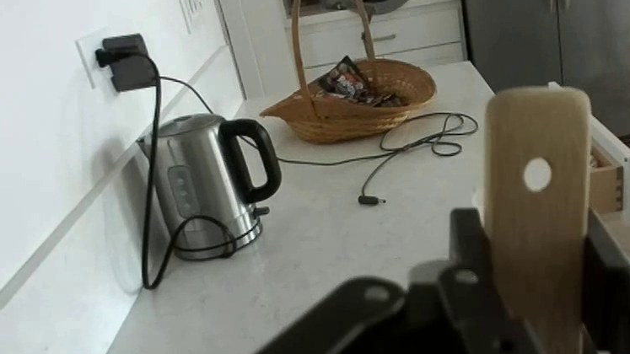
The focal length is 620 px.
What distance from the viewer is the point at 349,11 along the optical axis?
2813mm

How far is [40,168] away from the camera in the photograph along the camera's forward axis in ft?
2.49

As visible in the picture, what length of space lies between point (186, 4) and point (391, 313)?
4.577 ft

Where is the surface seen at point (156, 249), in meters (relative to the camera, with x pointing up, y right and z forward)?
(-0.103, -0.221, 0.926)

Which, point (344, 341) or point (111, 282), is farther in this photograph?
point (111, 282)

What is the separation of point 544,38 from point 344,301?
2868 millimetres

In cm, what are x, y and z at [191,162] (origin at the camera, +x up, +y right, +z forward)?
(2.0, -16.6, 89.2)

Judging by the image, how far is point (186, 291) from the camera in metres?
0.87

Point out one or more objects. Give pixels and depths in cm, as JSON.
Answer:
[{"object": "counter", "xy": [320, 239], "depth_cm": 91.2}, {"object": "steel refrigerator", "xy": [606, 45], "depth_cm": 270.4}, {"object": "wicker basket", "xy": [345, 126], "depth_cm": 121.6}, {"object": "metal kettle", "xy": [206, 174], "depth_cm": 90.1}]

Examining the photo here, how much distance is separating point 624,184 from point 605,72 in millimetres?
1865

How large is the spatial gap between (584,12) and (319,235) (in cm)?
226.2

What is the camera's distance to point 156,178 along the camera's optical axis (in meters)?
0.91

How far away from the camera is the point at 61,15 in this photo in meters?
0.87

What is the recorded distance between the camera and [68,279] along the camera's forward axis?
73.4 centimetres

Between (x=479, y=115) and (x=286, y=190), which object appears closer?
(x=286, y=190)

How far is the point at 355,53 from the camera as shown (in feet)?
9.45

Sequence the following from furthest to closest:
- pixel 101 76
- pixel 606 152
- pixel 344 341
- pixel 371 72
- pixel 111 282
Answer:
1. pixel 371 72
2. pixel 606 152
3. pixel 101 76
4. pixel 111 282
5. pixel 344 341

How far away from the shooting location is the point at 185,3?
1.41m
